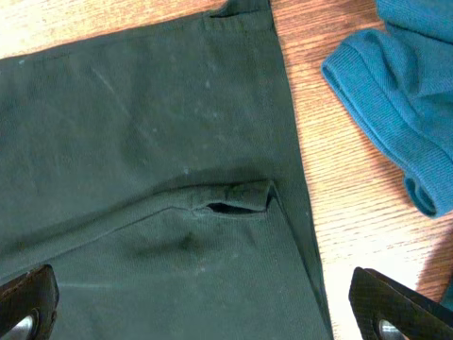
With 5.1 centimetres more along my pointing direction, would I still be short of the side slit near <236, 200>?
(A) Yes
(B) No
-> A
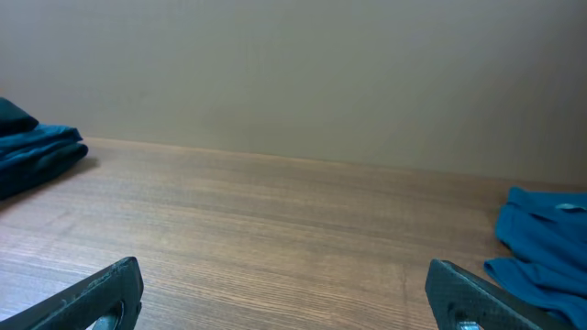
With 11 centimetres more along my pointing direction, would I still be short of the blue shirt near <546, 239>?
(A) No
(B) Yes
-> B
